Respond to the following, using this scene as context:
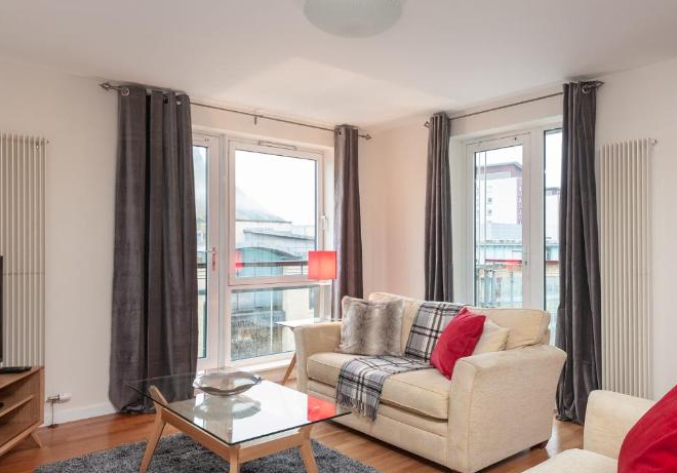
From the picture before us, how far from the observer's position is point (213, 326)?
4866 millimetres

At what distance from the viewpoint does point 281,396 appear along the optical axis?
9.50 ft

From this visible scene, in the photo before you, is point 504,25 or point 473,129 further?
point 473,129

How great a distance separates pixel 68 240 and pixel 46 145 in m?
0.67

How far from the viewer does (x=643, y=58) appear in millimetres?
3428

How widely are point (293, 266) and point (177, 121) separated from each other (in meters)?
1.78

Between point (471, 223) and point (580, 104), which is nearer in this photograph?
point (580, 104)

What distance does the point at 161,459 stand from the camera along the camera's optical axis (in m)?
3.10

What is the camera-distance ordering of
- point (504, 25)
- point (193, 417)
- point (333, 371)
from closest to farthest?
point (193, 417) → point (504, 25) → point (333, 371)

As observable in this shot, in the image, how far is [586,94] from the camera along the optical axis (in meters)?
3.78

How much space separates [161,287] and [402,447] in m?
2.23

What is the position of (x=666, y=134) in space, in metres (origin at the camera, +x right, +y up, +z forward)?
(2.16, 0.67, 3.42)

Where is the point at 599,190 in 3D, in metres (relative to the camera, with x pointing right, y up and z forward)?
(1.89, 0.33, 3.77)

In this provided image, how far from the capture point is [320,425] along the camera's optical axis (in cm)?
374

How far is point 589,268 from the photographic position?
12.2 feet

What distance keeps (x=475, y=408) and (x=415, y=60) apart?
7.36ft

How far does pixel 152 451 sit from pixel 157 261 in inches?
66.5

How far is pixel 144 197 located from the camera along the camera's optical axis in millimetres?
4212

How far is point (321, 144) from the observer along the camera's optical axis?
551 centimetres

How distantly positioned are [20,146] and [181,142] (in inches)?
41.5

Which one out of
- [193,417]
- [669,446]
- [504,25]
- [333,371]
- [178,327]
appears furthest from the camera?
[178,327]

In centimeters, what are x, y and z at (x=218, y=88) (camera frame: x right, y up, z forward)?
(-91, 114, 437)

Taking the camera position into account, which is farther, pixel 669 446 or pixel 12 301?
pixel 12 301
